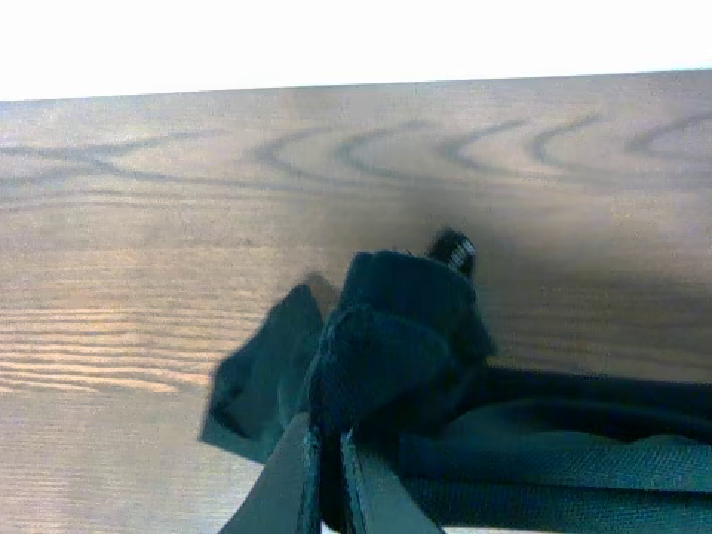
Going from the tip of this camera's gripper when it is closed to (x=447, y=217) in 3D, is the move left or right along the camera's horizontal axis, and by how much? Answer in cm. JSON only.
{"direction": "right", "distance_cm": 9.8}

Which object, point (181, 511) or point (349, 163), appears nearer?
point (181, 511)

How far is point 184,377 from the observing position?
0.44 metres

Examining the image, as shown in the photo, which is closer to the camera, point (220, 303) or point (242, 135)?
point (220, 303)

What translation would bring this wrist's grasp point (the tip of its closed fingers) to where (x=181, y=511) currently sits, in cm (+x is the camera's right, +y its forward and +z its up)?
(-14.0, 29.9, -17.1)

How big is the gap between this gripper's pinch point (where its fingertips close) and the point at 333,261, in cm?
38.5

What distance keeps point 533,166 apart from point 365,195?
17.9 cm

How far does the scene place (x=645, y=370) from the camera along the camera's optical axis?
0.43 m

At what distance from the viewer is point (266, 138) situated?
21.11 inches

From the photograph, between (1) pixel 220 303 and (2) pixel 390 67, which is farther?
(2) pixel 390 67

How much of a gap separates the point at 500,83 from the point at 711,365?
1.155 feet

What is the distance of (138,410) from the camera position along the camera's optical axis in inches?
16.74

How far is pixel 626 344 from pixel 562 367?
0.206ft

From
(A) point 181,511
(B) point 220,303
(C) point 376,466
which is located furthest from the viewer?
(B) point 220,303

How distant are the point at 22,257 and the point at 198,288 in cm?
19.7

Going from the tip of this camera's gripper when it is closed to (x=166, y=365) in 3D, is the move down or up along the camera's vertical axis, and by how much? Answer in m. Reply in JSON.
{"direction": "down", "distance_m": 0.059}

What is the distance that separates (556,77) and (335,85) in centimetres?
25.3

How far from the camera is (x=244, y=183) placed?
51.4 cm

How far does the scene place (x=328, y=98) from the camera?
1.822 ft

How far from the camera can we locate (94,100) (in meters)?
0.56

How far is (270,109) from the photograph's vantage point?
0.55 m

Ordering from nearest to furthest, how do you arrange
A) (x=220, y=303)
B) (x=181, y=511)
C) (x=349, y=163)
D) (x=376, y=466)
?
(x=376, y=466)
(x=181, y=511)
(x=220, y=303)
(x=349, y=163)

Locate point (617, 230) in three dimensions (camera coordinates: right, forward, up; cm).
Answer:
(25.7, 48.6, 3.6)

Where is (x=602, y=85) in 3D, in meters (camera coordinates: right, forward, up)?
(0.277, 0.555, 0.205)

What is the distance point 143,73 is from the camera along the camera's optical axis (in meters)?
0.55

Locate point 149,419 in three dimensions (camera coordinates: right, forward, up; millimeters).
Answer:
(-186, 422, -137)

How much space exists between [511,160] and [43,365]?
0.51 metres
